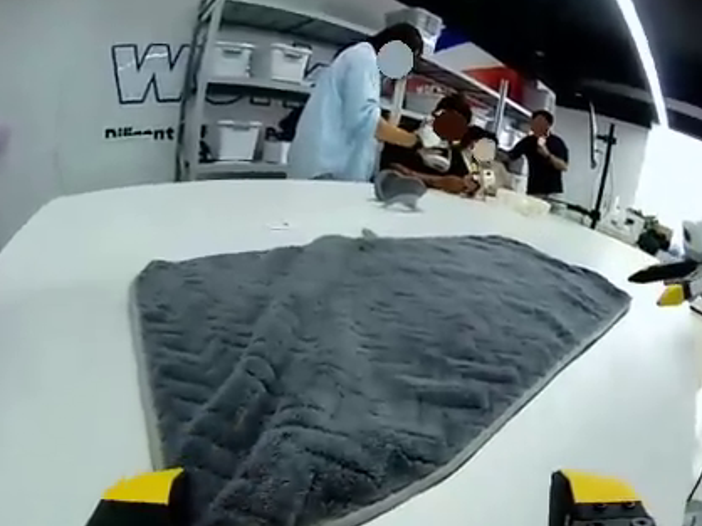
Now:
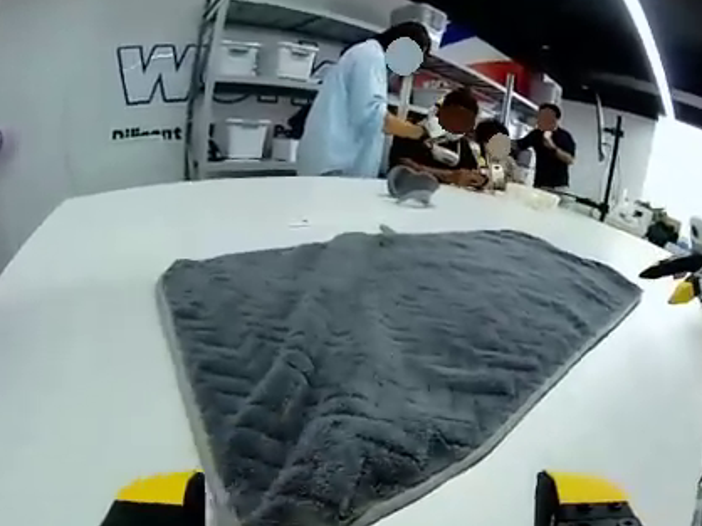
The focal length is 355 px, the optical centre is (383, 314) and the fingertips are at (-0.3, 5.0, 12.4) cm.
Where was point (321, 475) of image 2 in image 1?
[264, 490]
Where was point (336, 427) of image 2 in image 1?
[286, 440]
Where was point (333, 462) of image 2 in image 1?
[278, 477]
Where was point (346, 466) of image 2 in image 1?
[293, 481]
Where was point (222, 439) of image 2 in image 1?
[175, 447]
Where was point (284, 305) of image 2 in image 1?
[253, 309]
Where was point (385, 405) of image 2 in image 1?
[342, 417]
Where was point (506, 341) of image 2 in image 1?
[483, 351]
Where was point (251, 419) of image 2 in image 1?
[203, 427]
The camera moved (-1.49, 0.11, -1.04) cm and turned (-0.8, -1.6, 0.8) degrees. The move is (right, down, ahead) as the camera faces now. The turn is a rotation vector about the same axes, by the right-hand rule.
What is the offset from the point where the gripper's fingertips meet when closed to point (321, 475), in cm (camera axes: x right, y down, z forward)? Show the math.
In image 1: (264, 490)
Lens distortion: too large to triangulate
Depth by eye ≈ 12.6 cm
Right of the camera ≈ -2.4 cm
Down from the camera ≈ 6.2 cm
Offset = (right, down, depth) − fingertips = (-2.4, 6.2, 12.6) − (-0.3, 5.0, 12.4) = (-2.1, 1.2, 0.2) cm
Would closing now pinch that exact spot? maybe
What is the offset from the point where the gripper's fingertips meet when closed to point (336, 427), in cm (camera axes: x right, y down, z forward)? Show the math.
In image 1: (286, 440)
Lens distortion: too large to triangulate
Depth by eye ≈ 15.1 cm
Right of the camera ≈ -2.1 cm
Down from the camera ≈ 5.0 cm
Offset = (right, down, depth) − fingertips = (-2.1, 5.0, 15.1) − (-0.3, 5.0, 12.4) = (-1.8, 0.0, 2.7) cm
Would closing now pinch that exact spot? no
